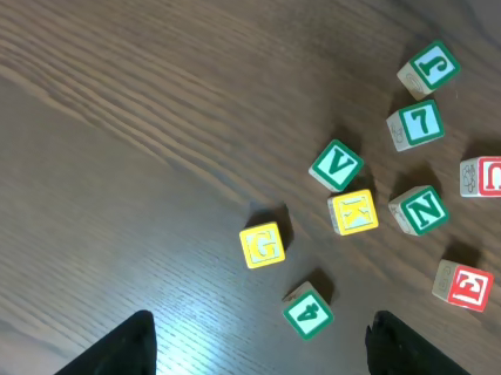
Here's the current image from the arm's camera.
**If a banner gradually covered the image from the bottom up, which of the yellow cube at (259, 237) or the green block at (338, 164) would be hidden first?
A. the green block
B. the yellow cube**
B. the yellow cube

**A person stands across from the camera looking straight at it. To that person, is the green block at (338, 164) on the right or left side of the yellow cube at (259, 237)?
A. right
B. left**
B. left

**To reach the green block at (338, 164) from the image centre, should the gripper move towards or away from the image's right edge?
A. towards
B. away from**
A. towards

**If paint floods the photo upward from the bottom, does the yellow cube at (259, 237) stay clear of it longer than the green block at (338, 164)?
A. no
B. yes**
A. no

